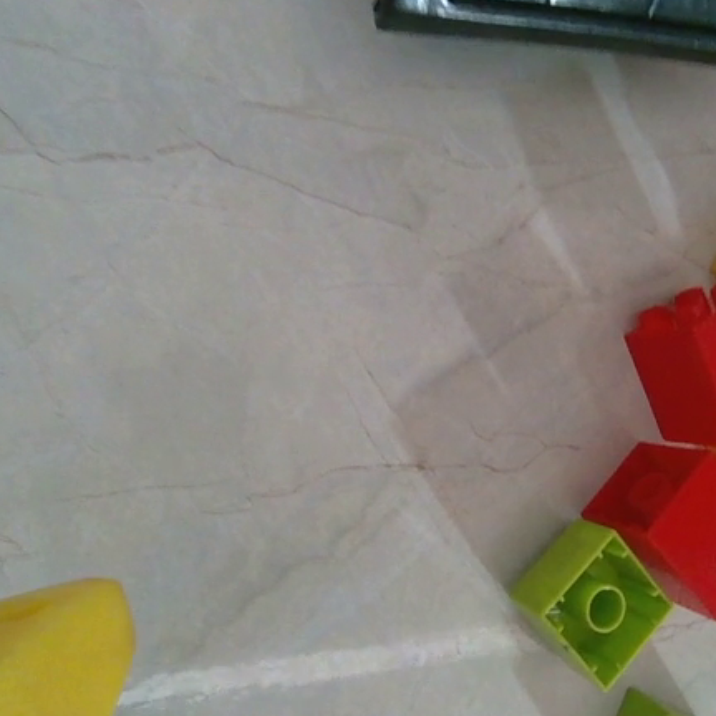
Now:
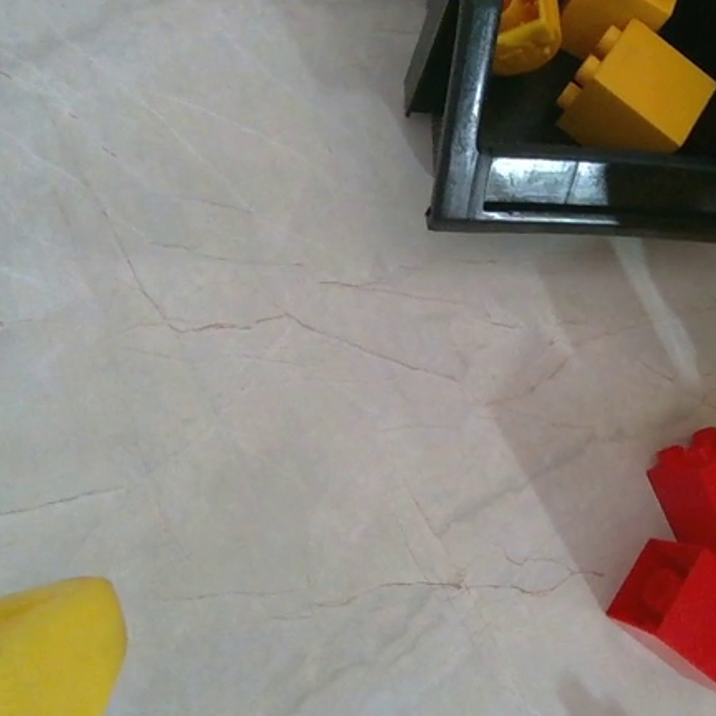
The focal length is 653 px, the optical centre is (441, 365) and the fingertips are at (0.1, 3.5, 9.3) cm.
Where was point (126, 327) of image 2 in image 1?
out of view
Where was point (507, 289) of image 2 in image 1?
[469, 120]
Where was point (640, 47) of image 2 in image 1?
out of view
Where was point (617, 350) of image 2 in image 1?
[593, 197]
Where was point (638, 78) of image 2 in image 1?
out of view
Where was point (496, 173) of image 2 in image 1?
out of view
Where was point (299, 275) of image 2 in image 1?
[211, 94]
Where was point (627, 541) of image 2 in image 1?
[604, 411]
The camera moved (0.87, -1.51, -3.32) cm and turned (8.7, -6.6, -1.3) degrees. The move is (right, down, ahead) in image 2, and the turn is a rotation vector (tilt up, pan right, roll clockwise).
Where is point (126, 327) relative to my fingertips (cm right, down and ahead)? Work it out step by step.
In image 1: out of view, so can't triangulate
Depth ≈ 19.7 cm
Right of the camera = (x - centre x) · depth / focal length = (126 - 441) · 19.7 / 653 = -9.5 cm
Down from the camera = (y - centre y) · depth / focal length = (327 - 365) · 19.7 / 653 = -1.1 cm
From the fingertips = (right, down, depth) - fingertips = (-9.5, -1.1, 19.7) - (0.1, 3.5, 9.3) = (-9.6, -4.6, 10.4) cm
If I closed now, would that point be between the fingertips? no
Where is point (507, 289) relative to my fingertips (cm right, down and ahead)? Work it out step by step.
In image 1: (469, 120)
Lens distortion: small
Without the rotation = (469, 120) rotated by (-8.7, 6.6, 1.3) degrees = (547, 227)
Disparity in y = 227 - 289 = -62 px
Pixels from centre = 227 - 365 = -138 px
Depth = (focal length · move down - pixels from centre · move ahead) / disparity = (653 · (-1.51) - (-138) · (-3.32)) / (-62) = (-986.03 - 458.16) / (-62) = -1444.19 / (-62) = 23.3 cm
Right of the camera = (x - centre x) · depth / focal length = (507 - 441) · 23.3 / 653 = 2.4 cm
Down from the camera = (y - centre y) · depth / focal length = (289 - 365) · 23.3 / 653 = -2.7 cm
From the fingertips = (right, down, depth) - fingertips = (2.4, -2.7, 23.3) - (0.1, 3.5, 9.3) = (2.3, -6.2, 14.0) cm
If I closed now, would that point be between the fingertips? no
